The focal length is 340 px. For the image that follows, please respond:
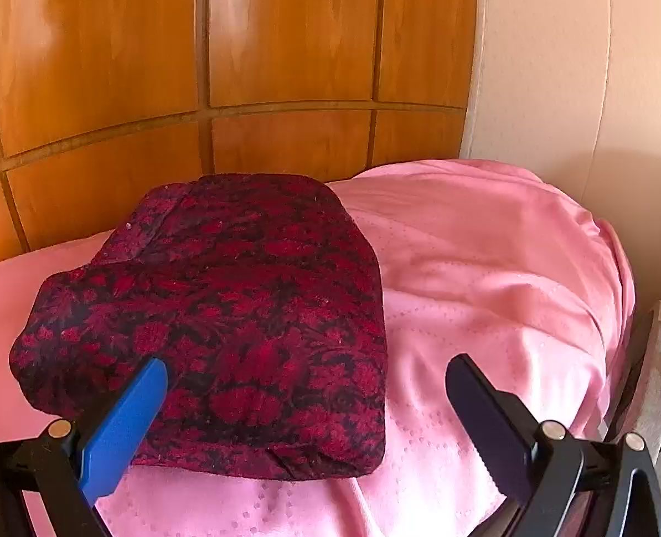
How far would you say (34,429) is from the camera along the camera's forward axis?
0.18 metres

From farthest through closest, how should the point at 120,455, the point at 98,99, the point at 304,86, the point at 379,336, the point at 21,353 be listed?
1. the point at 304,86
2. the point at 98,99
3. the point at 379,336
4. the point at 21,353
5. the point at 120,455

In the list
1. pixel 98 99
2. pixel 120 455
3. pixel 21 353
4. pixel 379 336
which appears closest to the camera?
pixel 120 455

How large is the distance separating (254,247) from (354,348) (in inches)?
3.34

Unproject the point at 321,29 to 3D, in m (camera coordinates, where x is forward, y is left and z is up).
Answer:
(0.545, 0.008, 0.459)

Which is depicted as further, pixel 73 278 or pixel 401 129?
pixel 401 129

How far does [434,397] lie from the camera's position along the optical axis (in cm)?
24.4

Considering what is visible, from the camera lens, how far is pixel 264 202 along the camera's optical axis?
24.4cm

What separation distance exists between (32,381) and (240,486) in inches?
5.58

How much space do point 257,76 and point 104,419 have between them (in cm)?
63.4

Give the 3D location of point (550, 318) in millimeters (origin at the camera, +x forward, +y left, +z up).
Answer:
(328, -249, -55)

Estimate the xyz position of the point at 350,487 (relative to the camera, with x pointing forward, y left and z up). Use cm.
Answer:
(18.6, -1.5, -13.8)

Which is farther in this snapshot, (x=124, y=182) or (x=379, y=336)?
(x=124, y=182)

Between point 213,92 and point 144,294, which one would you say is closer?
point 144,294

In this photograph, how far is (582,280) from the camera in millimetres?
395

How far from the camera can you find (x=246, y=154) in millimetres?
646

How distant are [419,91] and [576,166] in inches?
18.18

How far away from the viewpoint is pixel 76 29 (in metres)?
0.33

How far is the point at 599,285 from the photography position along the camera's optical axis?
39.0 centimetres

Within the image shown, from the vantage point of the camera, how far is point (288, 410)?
141 mm

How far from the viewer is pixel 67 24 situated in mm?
318

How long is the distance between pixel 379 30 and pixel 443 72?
0.759 feet

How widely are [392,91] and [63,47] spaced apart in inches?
26.80
